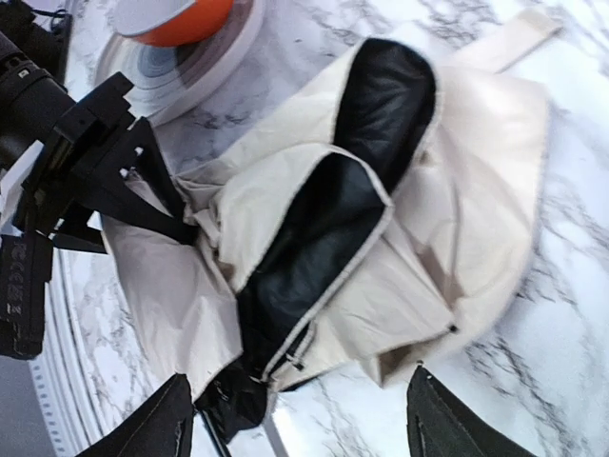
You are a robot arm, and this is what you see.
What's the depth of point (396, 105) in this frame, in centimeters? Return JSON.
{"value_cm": 13.4}

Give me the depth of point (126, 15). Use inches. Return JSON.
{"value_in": 7.9}

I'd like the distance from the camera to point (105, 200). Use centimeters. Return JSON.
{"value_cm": 13.9}

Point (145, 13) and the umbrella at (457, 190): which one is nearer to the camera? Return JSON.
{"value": "umbrella at (457, 190)"}

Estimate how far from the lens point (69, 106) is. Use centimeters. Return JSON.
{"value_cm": 13.5}

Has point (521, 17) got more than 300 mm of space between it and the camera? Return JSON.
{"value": false}

